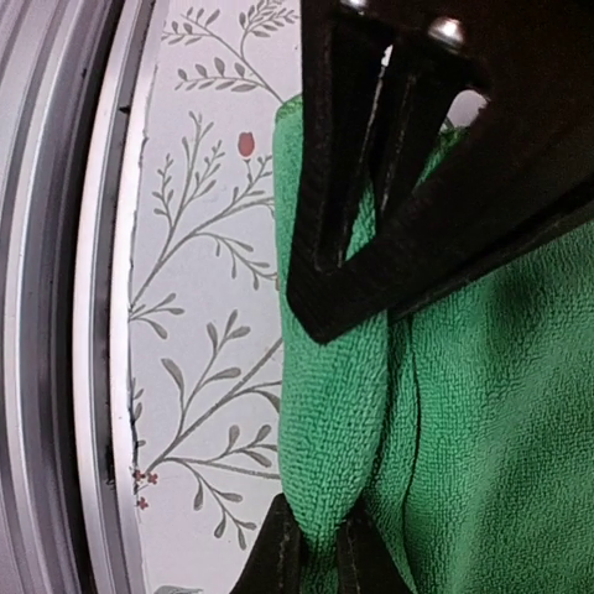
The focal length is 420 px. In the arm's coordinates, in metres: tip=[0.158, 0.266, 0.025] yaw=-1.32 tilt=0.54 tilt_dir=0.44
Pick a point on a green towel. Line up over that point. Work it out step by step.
Green towel: pixel (516, 427)
Spot straight below the gripper: (319, 509)
Offset right in the picture ≈ 0.050 m
Offset up in the picture ≈ 0.017 m
Picture right, in the arm's axes = (cos(yaw), sin(yaw)) = (cos(-1.32), sin(-1.32)) = (0.248, -0.969)
Picture up, in the arm's axes = (-sin(yaw), cos(yaw)) = (0.969, 0.248)
Move = offset right * picture right + offset up * picture up = 0.050 * (0.248, -0.969) + 0.017 * (0.969, 0.248) = (0.029, -0.044) m
Target = tip + move = (0.158, 0.266) + (0.029, -0.044) = (0.187, 0.222) m
Distance to move = sqrt(0.029^2 + (-0.044)^2) = 0.053 m
Already lined up (within 0.02 m)? 0.053 >= 0.02, so no
